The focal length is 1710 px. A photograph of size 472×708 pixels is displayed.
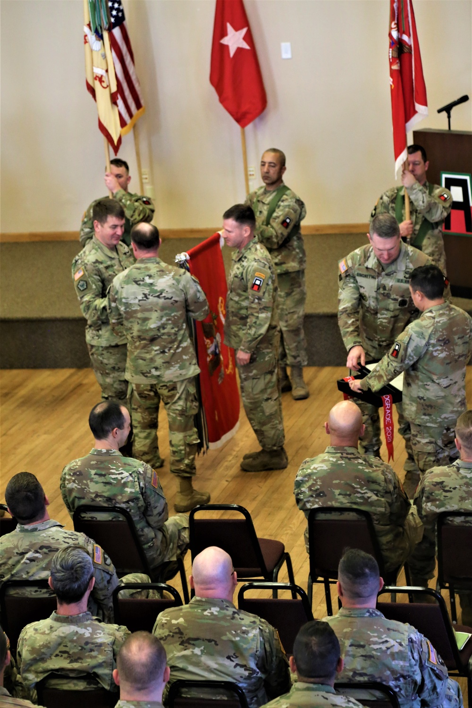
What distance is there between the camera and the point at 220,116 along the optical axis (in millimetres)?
19185

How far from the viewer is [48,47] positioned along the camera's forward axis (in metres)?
19.6

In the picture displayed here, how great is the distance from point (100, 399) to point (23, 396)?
0.92 metres

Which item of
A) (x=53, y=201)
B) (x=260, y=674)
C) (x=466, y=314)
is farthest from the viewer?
(x=53, y=201)

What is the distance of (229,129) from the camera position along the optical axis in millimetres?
19216

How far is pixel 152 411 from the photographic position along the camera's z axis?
10.8 meters

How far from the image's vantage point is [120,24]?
16510 mm

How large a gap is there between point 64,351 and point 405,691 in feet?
35.6

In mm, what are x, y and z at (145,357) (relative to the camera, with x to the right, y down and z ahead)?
(-550, 19, 10433)

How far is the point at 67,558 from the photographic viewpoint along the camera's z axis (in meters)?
6.18

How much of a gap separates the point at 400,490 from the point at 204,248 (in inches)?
153

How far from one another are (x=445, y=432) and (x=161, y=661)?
4.50 meters

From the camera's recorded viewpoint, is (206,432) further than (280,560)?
Yes

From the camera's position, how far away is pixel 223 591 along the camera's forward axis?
5.96 metres

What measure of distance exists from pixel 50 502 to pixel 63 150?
9.53 meters

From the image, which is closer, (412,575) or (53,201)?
(412,575)

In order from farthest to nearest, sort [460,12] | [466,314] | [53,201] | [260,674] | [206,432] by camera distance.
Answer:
1. [53,201]
2. [460,12]
3. [206,432]
4. [466,314]
5. [260,674]

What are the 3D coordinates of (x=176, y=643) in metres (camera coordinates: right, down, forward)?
(-0.20, 0.98, 5.79)

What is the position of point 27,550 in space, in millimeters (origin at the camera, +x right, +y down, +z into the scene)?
(-847, 797, 6948)

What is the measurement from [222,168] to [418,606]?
1373 cm

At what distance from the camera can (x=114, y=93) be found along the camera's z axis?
16.0m

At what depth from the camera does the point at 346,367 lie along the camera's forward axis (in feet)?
50.0
